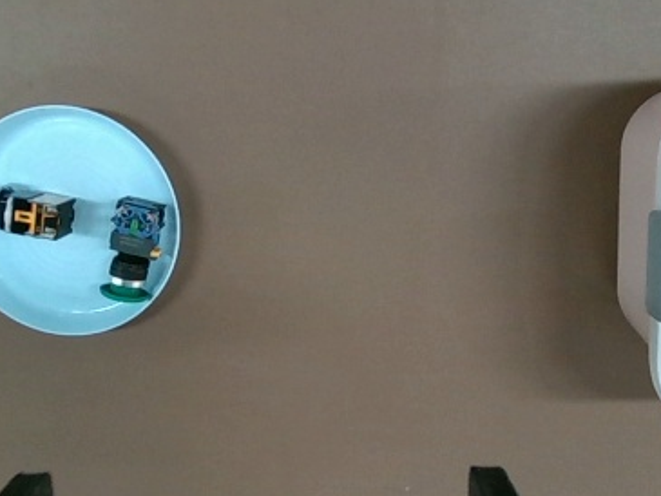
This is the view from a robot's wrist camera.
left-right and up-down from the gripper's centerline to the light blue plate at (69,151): 18.0 cm to the left, then 8.0 cm up
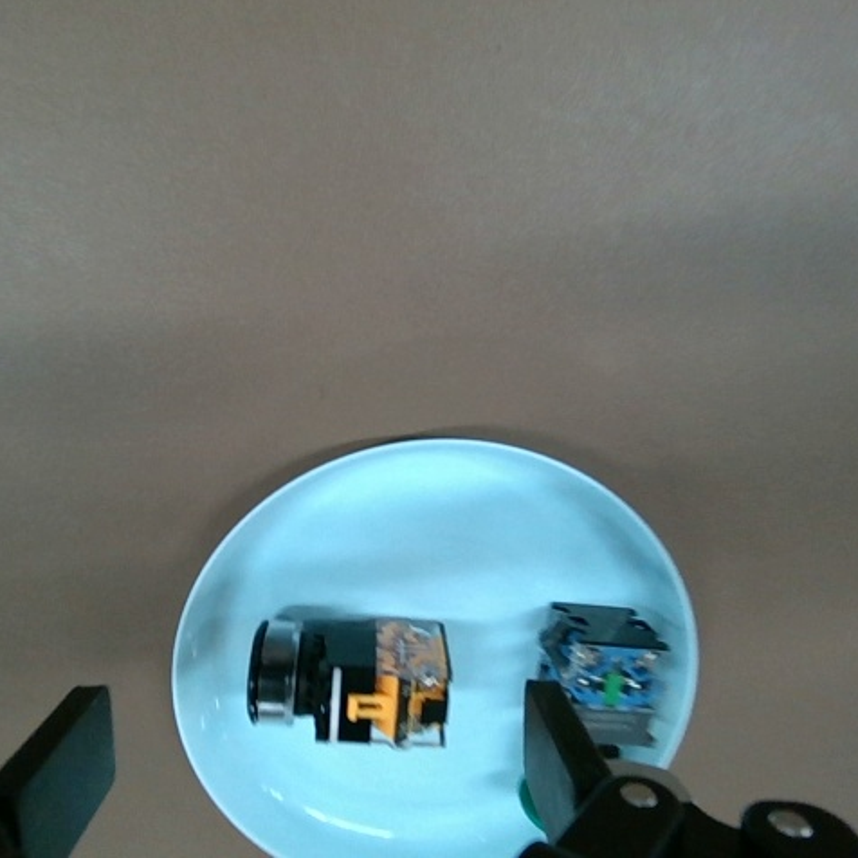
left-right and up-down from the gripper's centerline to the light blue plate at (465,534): 4.5 cm to the right, then 1.9 cm up
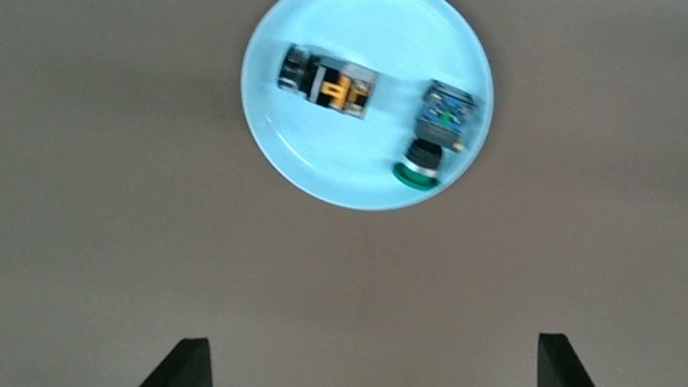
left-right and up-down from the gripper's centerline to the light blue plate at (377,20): 1.6 cm to the left, then 12.6 cm up
